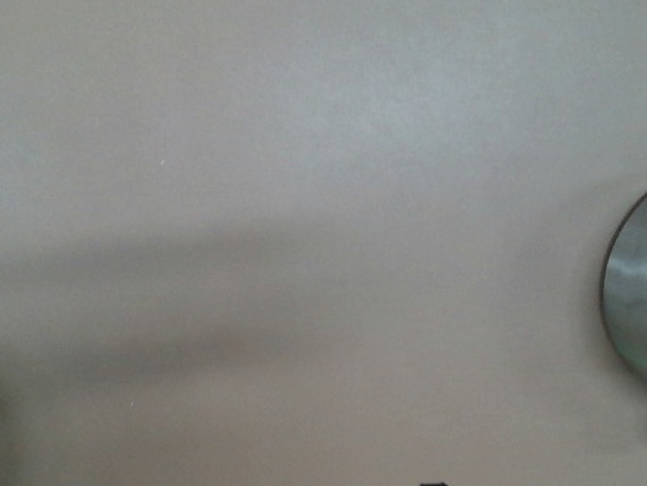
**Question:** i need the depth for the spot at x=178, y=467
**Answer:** ~55.6 cm.

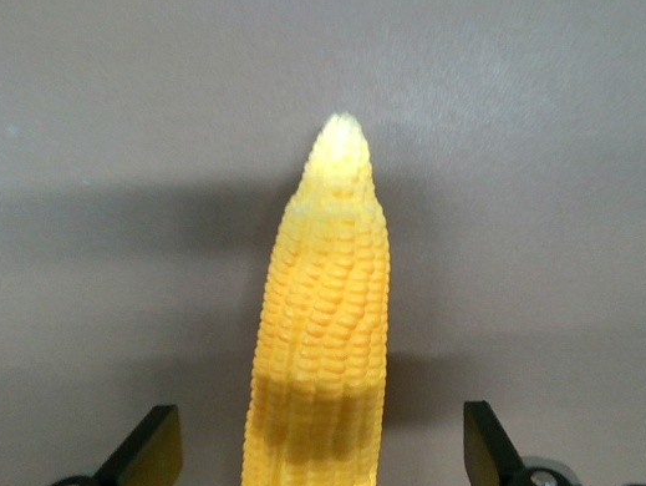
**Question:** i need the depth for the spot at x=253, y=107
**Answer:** ~18.1 cm.

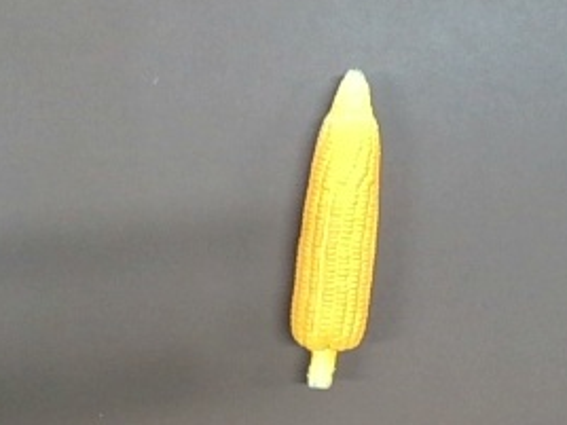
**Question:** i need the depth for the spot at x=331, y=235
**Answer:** ~52.4 cm.

